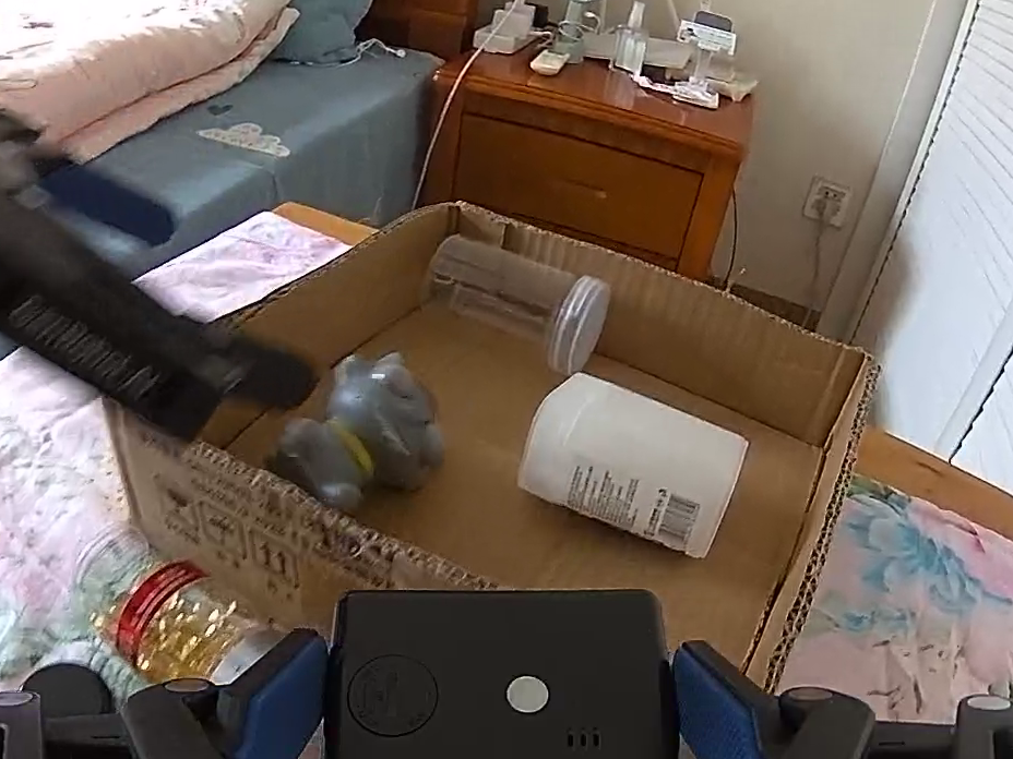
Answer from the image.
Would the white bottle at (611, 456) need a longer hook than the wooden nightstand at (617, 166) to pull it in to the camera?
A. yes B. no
B
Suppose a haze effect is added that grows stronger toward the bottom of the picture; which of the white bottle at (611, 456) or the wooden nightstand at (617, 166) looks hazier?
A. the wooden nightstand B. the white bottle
B
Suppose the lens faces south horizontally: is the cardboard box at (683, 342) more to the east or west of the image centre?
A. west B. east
A
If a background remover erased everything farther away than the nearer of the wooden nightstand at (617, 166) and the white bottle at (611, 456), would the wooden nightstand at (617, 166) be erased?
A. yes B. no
A
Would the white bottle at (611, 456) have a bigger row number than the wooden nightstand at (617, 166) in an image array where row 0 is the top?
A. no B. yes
B
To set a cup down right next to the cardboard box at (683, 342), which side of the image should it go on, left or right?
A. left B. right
B
